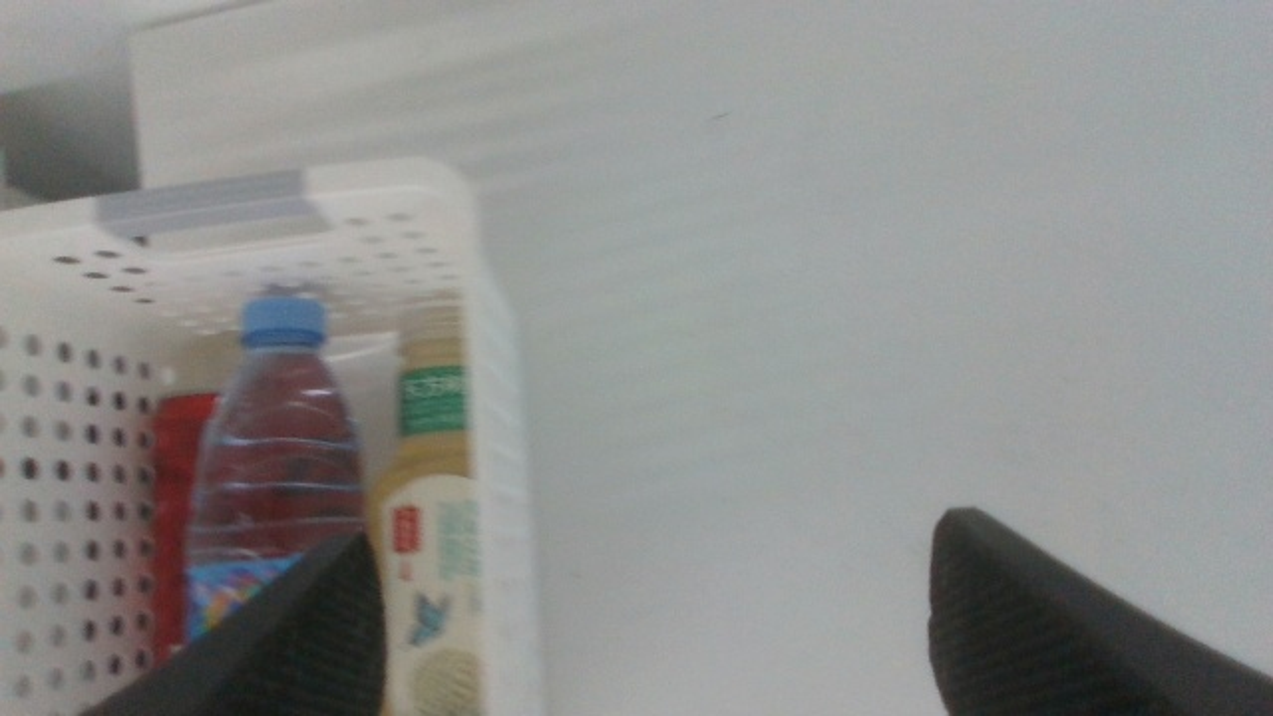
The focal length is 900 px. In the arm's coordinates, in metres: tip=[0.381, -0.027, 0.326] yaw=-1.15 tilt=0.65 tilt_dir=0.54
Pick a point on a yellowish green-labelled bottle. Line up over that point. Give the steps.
Yellowish green-labelled bottle: at (436, 537)
Spot straight below the gripper: (720, 589)
Gap right in the picture ≈ -0.112 m
Gap up in the picture ≈ 0.024 m
Picture right, in the arm's axes = (cos(yaw), sin(yaw)) = (cos(-1.15), sin(-1.15)) = (0.408, -0.913)
Picture up, in the arm's axes = (-sin(yaw), cos(yaw)) = (0.913, 0.408)
Move = gap right · picture right + gap up · picture up = -0.112 · (0.408, -0.913) + 0.024 · (0.913, 0.408) = (-0.024, 0.112) m
New position = tip + move = (0.381, -0.027) + (-0.024, 0.112) = (0.357, 0.085) m
Length of the move = √((-0.024)² + 0.112²) = 0.115 m
Lined up to begin with (within 0.02 m)? 0.115 ≥ 0.02, so no
